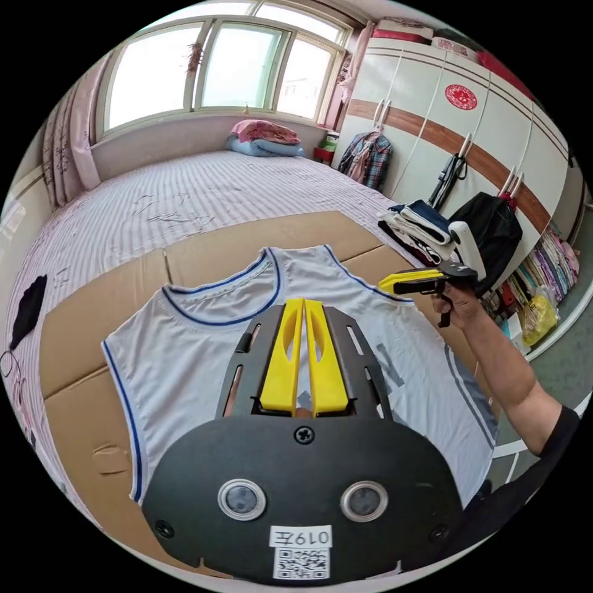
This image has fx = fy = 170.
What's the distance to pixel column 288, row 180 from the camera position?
103.4 centimeters
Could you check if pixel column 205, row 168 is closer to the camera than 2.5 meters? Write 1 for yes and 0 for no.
1
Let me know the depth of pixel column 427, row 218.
66.2 centimeters
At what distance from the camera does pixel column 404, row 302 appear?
45.2 centimeters
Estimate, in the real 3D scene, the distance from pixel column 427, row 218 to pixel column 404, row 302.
56.1 centimeters
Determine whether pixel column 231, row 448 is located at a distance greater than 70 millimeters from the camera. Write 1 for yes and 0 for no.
0
